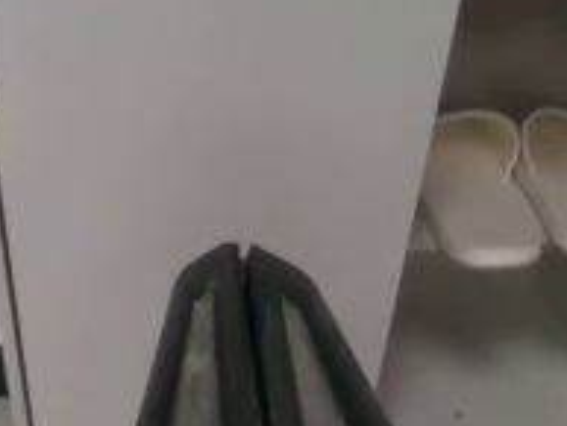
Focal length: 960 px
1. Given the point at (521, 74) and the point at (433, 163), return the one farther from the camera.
point at (521, 74)
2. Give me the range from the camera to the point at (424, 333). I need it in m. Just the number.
0.898
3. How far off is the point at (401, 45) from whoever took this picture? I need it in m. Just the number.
0.506
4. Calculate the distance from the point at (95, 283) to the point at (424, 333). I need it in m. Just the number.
0.423
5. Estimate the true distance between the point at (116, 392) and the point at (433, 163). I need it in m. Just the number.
0.283
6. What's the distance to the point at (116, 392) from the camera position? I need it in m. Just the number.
0.611
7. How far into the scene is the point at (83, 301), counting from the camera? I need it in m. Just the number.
0.559
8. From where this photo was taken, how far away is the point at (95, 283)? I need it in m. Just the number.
0.553
